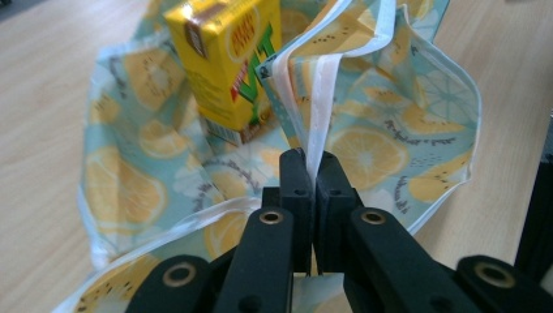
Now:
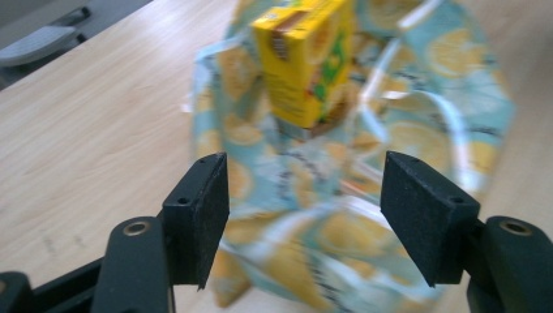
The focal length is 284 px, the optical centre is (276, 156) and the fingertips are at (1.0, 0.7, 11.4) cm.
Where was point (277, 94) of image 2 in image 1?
[203, 94]
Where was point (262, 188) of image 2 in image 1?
[178, 205]
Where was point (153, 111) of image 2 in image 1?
[67, 113]
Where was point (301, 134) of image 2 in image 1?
[235, 138]
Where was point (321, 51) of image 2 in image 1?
[244, 47]
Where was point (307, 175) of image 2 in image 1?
[242, 185]
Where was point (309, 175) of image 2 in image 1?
[244, 185]
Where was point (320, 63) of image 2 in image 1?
[244, 60]
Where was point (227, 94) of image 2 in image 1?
[140, 103]
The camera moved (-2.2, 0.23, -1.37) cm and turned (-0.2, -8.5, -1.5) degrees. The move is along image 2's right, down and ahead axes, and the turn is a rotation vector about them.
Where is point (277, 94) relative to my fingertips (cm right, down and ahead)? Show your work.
Same point in image 1: (203, 94)
Lens distortion: small
With the camera's turn undone = (203, 94) rotated by (0.2, 8.5, 1.5) degrees = (248, 93)
Parallax in x = 248 − 277 = -29 px
Pixels from centre = 248 − 276 = -28 px
Depth = (focal length × move right − pixels from centre × move ahead) / parallax = (284 × (-2.2) − (-28) × (-1.37)) / (-29) = (-624.8 − 38.36) / (-29) = -663.16 / (-29) = 22.9 cm
Right of the camera = (x − centre x) × depth / focal length = (277 − 276) × 22.9 / 284 = 0.1 cm
Down from the camera = (y − centre y) × depth / focal length = (94 − 156) × 22.9 / 284 = -5.0 cm
Offset = (right, down, depth) − fingertips = (0.1, -5.0, 22.9) − (1.0, 0.7, 11.4) = (-0.9, -5.7, 11.5) cm
Between the fingers? no
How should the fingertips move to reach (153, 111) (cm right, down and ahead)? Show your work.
Same point in image 1: (67, 113)
Lens distortion: small
With the camera's turn undone = (67, 113) rotated by (0.2, 8.5, 1.5) degrees = (127, 111)
Parallax in x = 127 − 153 = -26 px
Pixels from centre = 127 − 276 = -149 px
Depth = (focal length × move right − pixels from centre × move ahead) / parallax = (284 × (-2.2) − (-149) × (-1.37)) / (-26) = (-624.8 − 204.13) / (-26) = -828.93 / (-26) = 31.9 cm
Right of the camera ≈ -14.0 cm
Down from the camera ≈ -5.1 cm
Offset = (right, down, depth) − fingertips = (-14.0, -5.1, 31.9) − (1.0, 0.7, 11.4) = (-15.0, -5.8, 20.5) cm
Between the fingers? no
